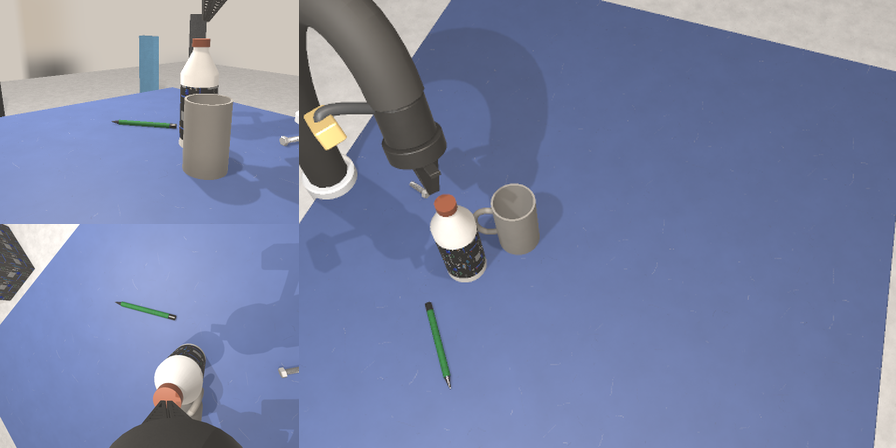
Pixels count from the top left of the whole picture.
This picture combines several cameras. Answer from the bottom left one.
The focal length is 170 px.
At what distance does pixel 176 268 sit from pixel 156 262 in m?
0.045

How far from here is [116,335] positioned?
0.405 meters

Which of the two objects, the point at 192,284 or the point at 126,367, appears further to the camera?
the point at 126,367

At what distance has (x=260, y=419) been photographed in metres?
0.320

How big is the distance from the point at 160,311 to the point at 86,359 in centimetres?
23.4

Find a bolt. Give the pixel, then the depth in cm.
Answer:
(288, 371), 28.7 cm

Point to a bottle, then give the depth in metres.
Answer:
(180, 375), 0.202 metres

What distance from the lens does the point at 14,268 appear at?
1.221 m

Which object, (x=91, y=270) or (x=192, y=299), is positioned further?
(x=91, y=270)

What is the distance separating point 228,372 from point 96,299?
332 millimetres

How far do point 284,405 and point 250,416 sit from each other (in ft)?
0.196

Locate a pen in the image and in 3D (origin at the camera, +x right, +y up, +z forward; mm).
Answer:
(147, 310), at (-3, 54, 361)

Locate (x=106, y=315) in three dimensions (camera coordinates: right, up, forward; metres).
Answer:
(-0.102, 0.050, 0.409)

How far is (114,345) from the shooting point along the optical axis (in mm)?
410

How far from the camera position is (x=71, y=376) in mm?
467

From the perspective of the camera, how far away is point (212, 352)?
337 mm

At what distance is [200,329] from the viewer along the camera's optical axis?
340 millimetres

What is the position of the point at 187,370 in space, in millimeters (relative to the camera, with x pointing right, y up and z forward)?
(46, -42, 211)

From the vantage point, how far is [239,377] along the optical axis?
32.5 cm

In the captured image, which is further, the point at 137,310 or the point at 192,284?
the point at 137,310
